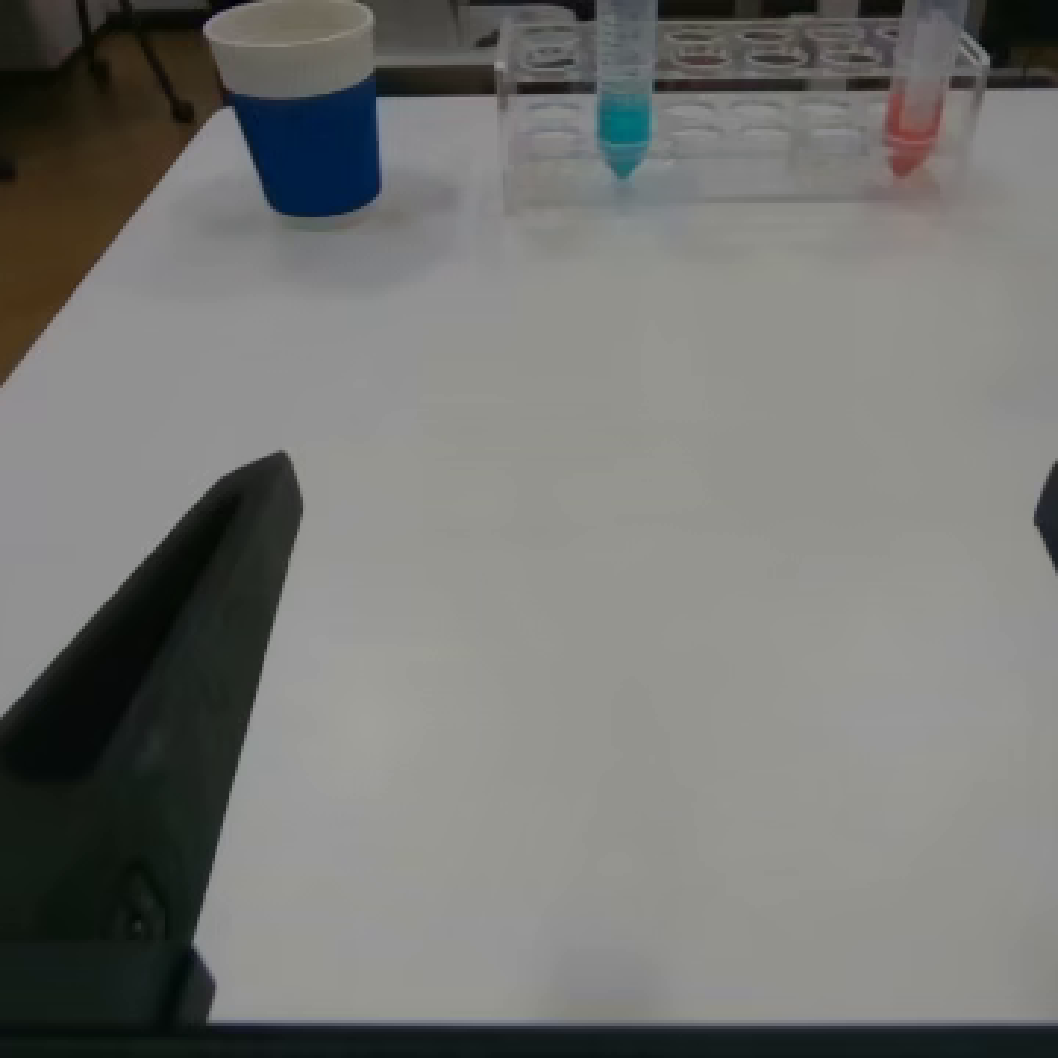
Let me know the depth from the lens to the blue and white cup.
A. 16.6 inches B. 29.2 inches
A
